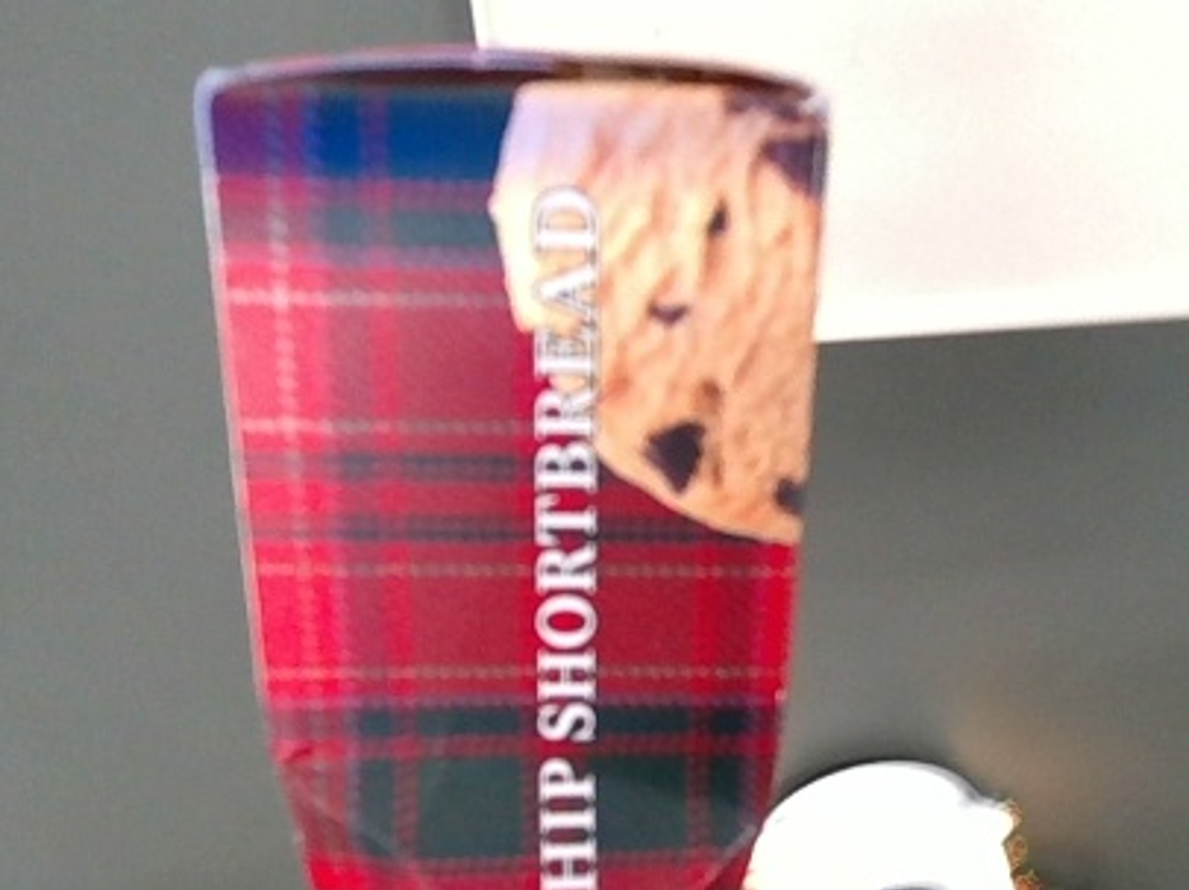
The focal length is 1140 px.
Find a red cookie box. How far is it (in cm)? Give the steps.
Position in the image: (521, 600)
Edge pixels: (253, 647), (788, 647)
Span in pixels = 788 - 253 = 535 px
Actual span ~ 3.7 cm
Depth = focal length * actual span / span in pixels = 1140 * 3.7 / 535 = 7.9 cm
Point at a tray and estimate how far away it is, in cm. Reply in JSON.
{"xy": [1034, 74], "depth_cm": 45.9}
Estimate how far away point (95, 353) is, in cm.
51.6
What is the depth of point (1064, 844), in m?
0.786
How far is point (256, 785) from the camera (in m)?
0.702
